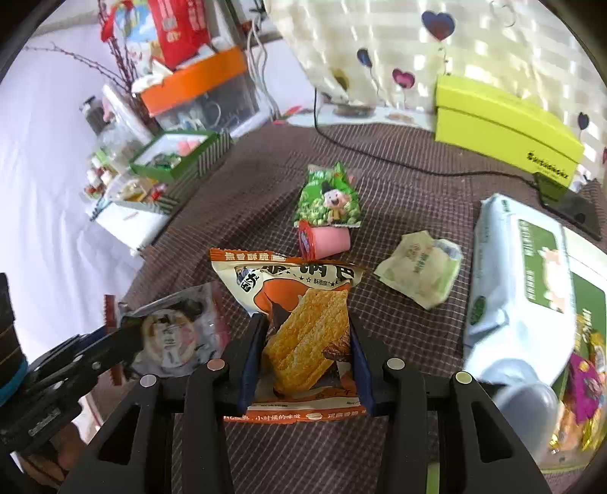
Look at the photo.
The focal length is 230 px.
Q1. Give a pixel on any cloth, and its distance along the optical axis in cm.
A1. (398, 182), 25.5 cm

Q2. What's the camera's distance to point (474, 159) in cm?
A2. 25.8 cm.

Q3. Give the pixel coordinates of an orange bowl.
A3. I don't see the orange bowl anywhere in the frame.

